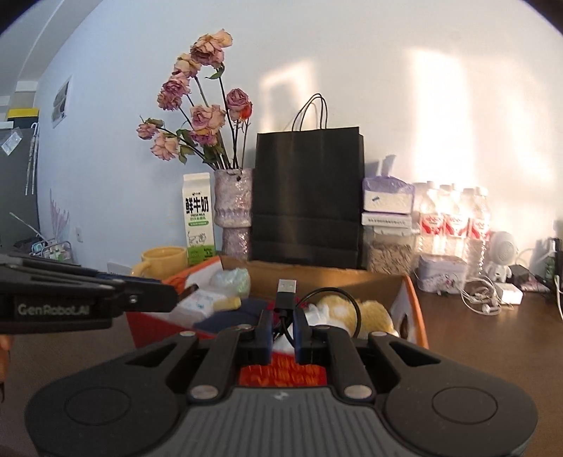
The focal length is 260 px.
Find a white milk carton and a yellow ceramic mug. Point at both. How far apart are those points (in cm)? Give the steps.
White milk carton: pixel (196, 191), depth: about 60.5 cm
Yellow ceramic mug: pixel (163, 262), depth: about 44.4 cm
Offset across the image: about 17.0 cm
Depth offset = 60.5 - 44.4 = 16.1 cm
Total distance = sqrt(offset across the image^2 + depth offset^2) = sqrt(17.0^2 + 16.1^2) = 23.4 cm
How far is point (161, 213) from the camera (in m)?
0.906
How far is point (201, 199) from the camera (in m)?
0.612
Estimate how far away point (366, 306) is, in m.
0.301
